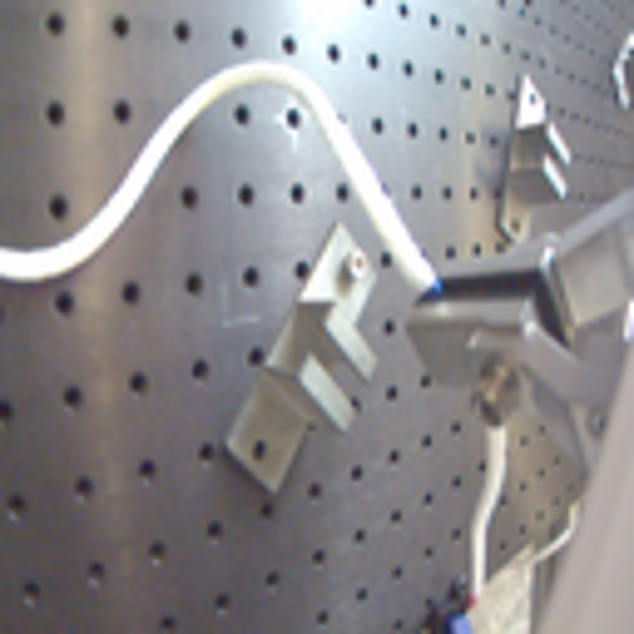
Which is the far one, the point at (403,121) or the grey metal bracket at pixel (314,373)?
I'd go with the point at (403,121).
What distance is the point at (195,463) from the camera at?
Approximately 7.6 in.
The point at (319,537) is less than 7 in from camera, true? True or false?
false
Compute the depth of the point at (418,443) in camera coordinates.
I'd estimate 10.5 in.
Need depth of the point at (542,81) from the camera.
Looks like 13.4 in.
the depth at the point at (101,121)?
The point at (101,121) sits about 6.6 in away.
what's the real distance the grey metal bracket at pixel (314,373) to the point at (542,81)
roughly 10.4 in
